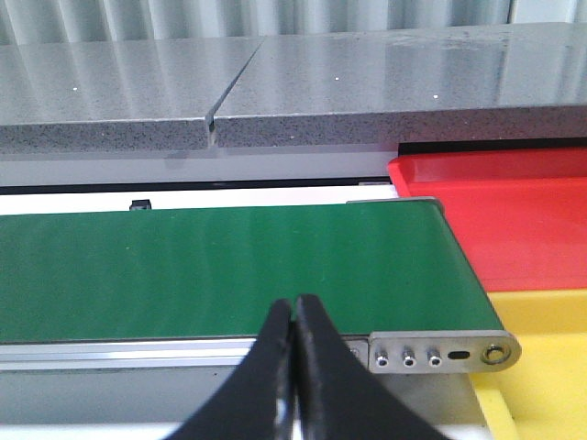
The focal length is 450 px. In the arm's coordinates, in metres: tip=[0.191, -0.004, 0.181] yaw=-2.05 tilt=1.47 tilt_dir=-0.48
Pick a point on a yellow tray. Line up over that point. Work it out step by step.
Yellow tray: at (533, 401)
Spot straight below the gripper: below the image
Gap right in the image ≈ 0.141 m
Gap up in the image ≈ 0.114 m
Image right, in the arm's axes = (cos(yaw), sin(yaw)) = (cos(-2.05), sin(-2.05)) = (-0.461, -0.887)
Image up, in the arm's axes = (-sin(yaw), cos(yaw)) = (0.887, -0.461)
Move = gap right * image right + gap up * image up = 0.141 * (-0.461, -0.887) + 0.114 * (0.887, -0.461) = (0.036, -0.178) m
Target = tip + move = (0.191, -0.004) + (0.036, -0.178) = (0.227, -0.182) m
Distance to move = sqrt(0.036^2 + (-0.178)^2) = 0.182 m
Lined up before moving (within 0.02 m)? 0.182 >= 0.02, so no
